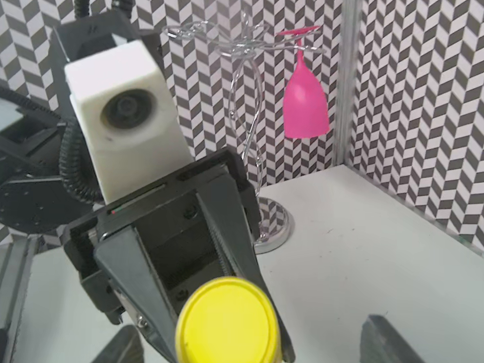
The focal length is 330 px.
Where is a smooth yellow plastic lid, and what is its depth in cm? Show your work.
Location: (225, 343)
Edges: (175, 340), (278, 333)
Span in pixels = sqrt((278 - 175)^2 + (340 - 333)^2) = 103 px
True span ≈ 3.3 cm
Distance = focal length * true span / span in pixels = 330 * 3.3 / 103 = 10.6 cm
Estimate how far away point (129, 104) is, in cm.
13.6
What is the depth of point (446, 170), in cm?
59.2
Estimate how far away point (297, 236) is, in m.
0.638
